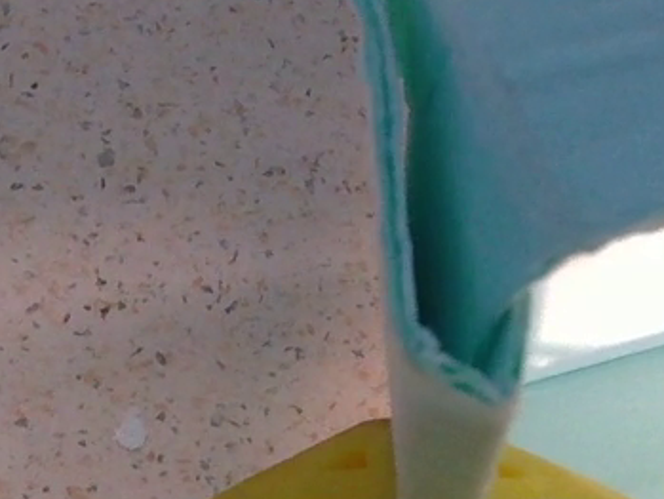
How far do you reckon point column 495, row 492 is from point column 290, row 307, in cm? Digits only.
14.1
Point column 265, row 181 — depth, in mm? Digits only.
211
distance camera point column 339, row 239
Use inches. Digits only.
8.5
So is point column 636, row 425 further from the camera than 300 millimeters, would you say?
nope
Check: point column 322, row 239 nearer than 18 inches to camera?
yep
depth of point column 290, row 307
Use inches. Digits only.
8.3
